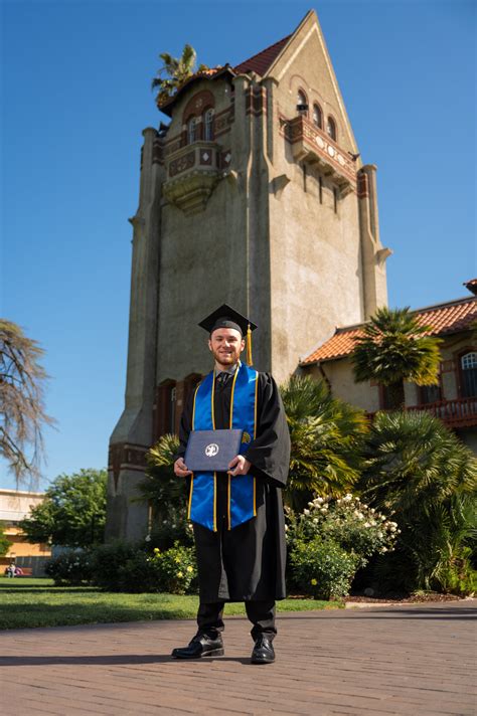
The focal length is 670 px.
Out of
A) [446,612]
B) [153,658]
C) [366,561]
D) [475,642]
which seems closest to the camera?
[153,658]

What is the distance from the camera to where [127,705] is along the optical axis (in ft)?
10.1

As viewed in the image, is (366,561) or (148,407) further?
(148,407)

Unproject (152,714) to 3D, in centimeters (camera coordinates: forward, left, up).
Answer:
(288, 37, -154)

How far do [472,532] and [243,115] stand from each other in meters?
21.5

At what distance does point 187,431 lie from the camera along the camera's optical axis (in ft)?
17.7

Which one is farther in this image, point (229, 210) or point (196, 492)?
point (229, 210)

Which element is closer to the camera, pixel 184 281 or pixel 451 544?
pixel 451 544

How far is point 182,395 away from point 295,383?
12.4 meters

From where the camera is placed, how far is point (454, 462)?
53.4 ft

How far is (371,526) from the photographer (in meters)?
14.5

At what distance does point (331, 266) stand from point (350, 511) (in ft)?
61.7

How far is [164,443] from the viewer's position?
19672 millimetres

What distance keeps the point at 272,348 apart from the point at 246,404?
21.9 meters

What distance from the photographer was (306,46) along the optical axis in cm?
3447

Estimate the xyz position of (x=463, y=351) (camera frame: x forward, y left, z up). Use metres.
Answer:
(25.45, -8.56, 0.25)

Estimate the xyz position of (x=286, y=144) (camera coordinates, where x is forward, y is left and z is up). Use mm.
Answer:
(30719, -2196, 9826)

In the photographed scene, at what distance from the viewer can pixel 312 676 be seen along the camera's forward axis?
3.82 metres

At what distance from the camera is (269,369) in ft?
87.5

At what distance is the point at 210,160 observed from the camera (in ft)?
101

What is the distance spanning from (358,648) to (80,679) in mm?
2306

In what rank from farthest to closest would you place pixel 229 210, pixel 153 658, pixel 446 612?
pixel 229 210
pixel 446 612
pixel 153 658

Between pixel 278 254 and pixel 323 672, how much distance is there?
25300 millimetres
